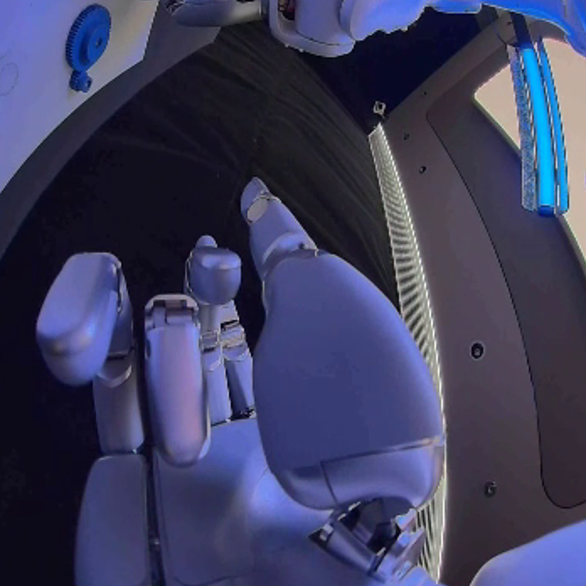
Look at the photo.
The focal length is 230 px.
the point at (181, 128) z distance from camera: 0.79 m
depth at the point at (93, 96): 0.18 m
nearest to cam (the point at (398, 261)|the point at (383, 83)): the point at (398, 261)
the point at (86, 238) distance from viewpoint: 0.48 m
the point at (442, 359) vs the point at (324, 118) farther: the point at (324, 118)
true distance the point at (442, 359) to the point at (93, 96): 1.71 m
